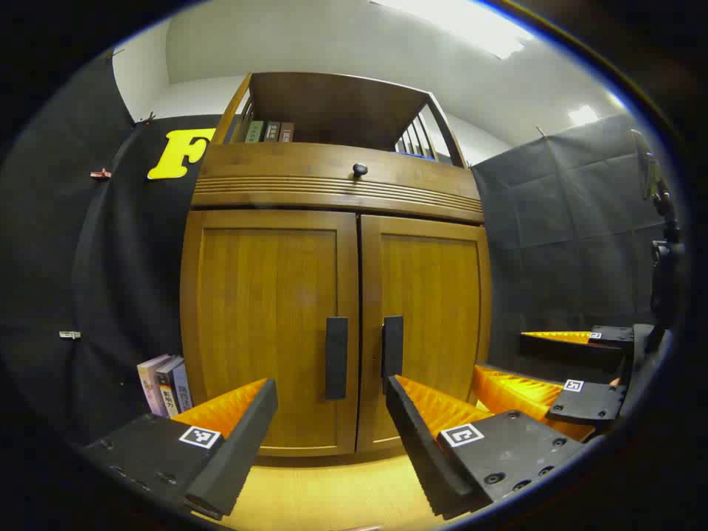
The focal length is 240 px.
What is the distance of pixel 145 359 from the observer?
51.4 cm

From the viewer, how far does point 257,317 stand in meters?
0.322

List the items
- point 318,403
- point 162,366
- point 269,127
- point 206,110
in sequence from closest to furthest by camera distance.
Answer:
point 318,403 < point 162,366 < point 269,127 < point 206,110

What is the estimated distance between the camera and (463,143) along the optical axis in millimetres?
1656

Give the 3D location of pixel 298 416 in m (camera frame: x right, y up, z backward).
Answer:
(-0.085, -0.288, -0.313)

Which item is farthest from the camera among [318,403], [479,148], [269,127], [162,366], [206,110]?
[479,148]

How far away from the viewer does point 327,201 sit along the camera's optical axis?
37.8 centimetres

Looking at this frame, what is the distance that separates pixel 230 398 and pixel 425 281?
0.364 meters

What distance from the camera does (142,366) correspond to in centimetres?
32.7

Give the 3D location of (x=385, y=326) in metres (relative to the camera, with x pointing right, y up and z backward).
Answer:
(0.049, -0.103, -0.342)

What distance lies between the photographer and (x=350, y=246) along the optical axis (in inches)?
14.73

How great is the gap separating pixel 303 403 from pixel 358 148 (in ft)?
1.760

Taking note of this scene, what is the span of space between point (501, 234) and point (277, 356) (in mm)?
1224

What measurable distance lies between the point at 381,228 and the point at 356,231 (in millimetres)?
44

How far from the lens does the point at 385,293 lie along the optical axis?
1.238 ft

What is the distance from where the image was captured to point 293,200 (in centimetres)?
36.4

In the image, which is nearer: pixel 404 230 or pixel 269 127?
pixel 404 230

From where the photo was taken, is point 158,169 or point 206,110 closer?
point 158,169

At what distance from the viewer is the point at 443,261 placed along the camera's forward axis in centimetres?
41.9

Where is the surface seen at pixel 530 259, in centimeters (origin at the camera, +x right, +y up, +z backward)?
(87.1, 3.9, -92.0)

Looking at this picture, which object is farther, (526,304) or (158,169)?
(526,304)

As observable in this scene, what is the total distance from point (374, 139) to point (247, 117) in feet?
1.650

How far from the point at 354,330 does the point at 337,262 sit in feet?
0.405
